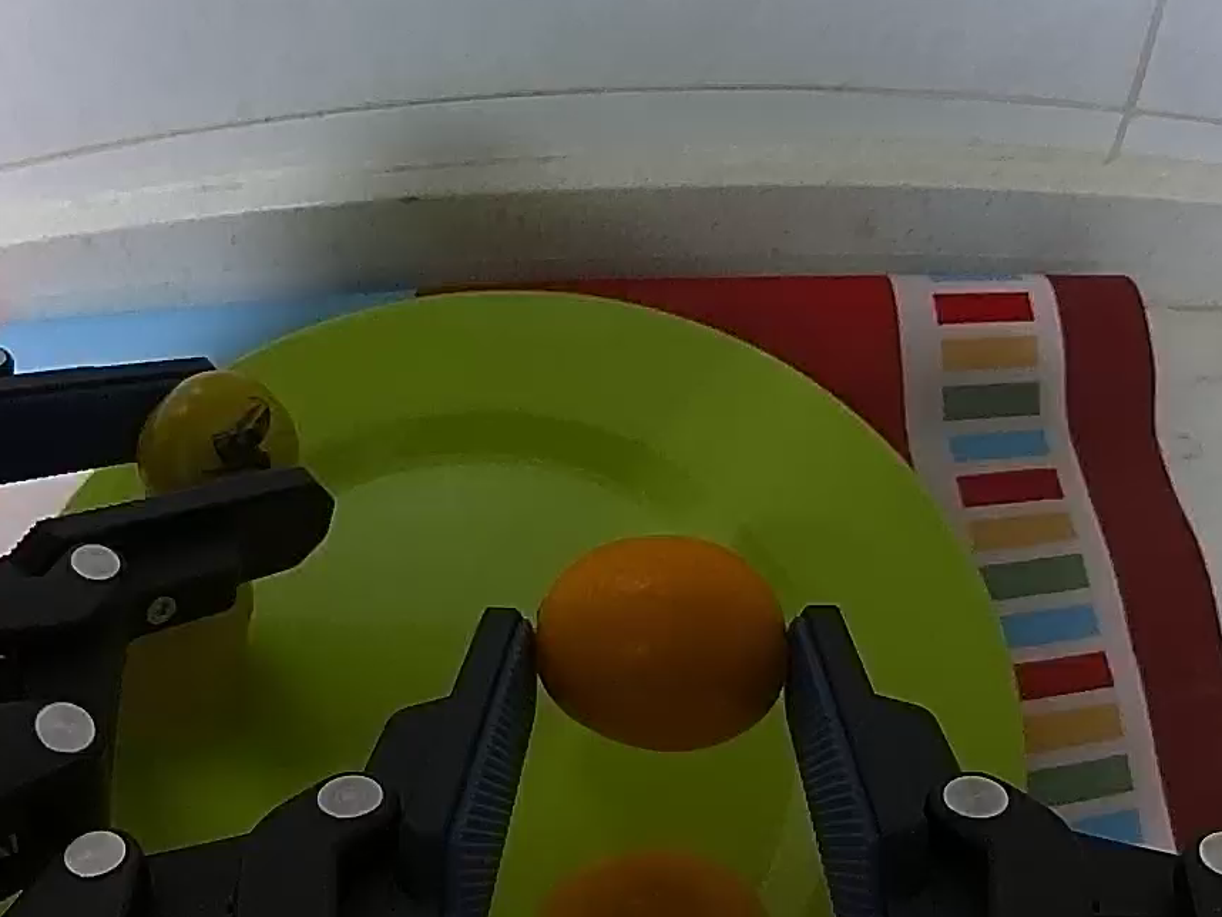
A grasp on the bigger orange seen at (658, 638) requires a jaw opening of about 0.033 meters.
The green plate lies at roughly 0.207 meters from the camera.
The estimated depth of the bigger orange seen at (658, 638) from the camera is 0.108 meters.
